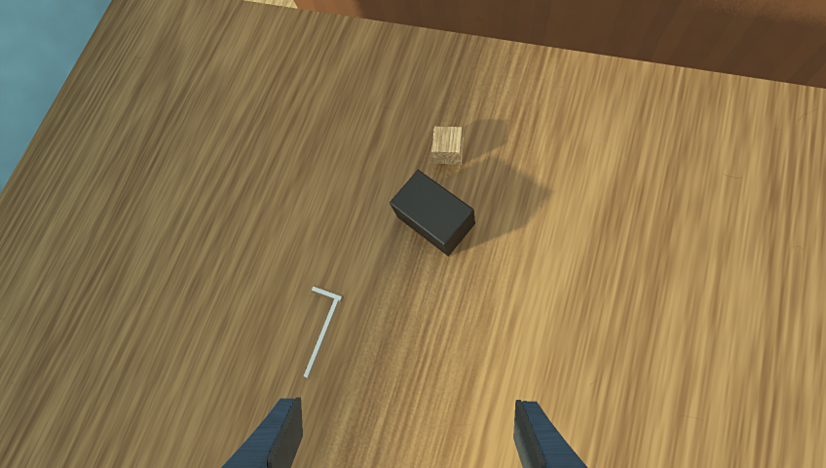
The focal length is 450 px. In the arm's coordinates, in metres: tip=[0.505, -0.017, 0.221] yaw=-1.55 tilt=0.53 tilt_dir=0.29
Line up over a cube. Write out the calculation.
Cube: pixel (447, 145)
Where the gripper would land: (454, 391)
Offset right in the picture ≈ 0.000 m
Offset up in the picture ≈ 0.221 m
Picture right, in the arm's axes = (cos(yaw), sin(yaw)) = (cos(-1.55), sin(-1.55)) = (0.021, -1.000)
Picture up, in the arm's axes = (-sin(yaw), cos(yaw)) = (1.000, 0.021)
Move = offset right * picture right + offset up * picture up = 0.000 * (0.021, -1.000) + 0.221 * (1.000, 0.021) = (0.221, 0.005) m
Goal = tip + move = (0.505, -0.017) + (0.221, 0.005) = (0.726, -0.012) m
Distance to move = sqrt(0.221^2 + 0.005^2) = 0.221 m
Lined up before moving (within 0.02 m)? 0.221 >= 0.02, so no
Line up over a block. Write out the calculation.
Block: pixel (433, 212)
Where the gripper would land: (454, 391)
Offset right in the picture ≈ -0.012 m
Offset up in the picture ≈ 0.149 m
Picture right, in the arm's axes = (cos(yaw), sin(yaw)) = (cos(-1.55), sin(-1.55)) = (0.021, -1.000)
Picture up, in the arm's axes = (-sin(yaw), cos(yaw)) = (1.000, 0.021)
Move = offset right * picture right + offset up * picture up = -0.012 * (0.021, -1.000) + 0.149 * (1.000, 0.021) = (0.149, 0.015) m
Goal = tip + move = (0.505, -0.017) + (0.149, 0.015) = (0.654, -0.002) m
Distance to move = sqrt(0.149^2 + 0.015^2) = 0.150 m
Lined up before moving (within 0.02 m)? 0.150 >= 0.02, so no
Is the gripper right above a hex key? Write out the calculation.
Hex key: pixel (325, 327)
Where the gripper would land: (454, 391)
Offset right in the picture ≈ -0.117 m
Offset up in the picture ≈ 0.054 m
Picture right, in the arm's axes = (cos(yaw), sin(yaw)) = (cos(-1.55), sin(-1.55)) = (0.021, -1.000)
Picture up, in the arm's axes = (-sin(yaw), cos(yaw)) = (1.000, 0.021)
Move = offset right * picture right + offset up * picture up = -0.117 * (0.021, -1.000) + 0.054 * (1.000, 0.021) = (0.052, 0.118) m
Goal = tip + move = (0.505, -0.017) + (0.052, 0.118) = (0.557, 0.101) m
Distance to move = sqrt(0.052^2 + 0.118^2) = 0.129 m
Lined up (within 0.02 m)? 0.129 >= 0.02, so no
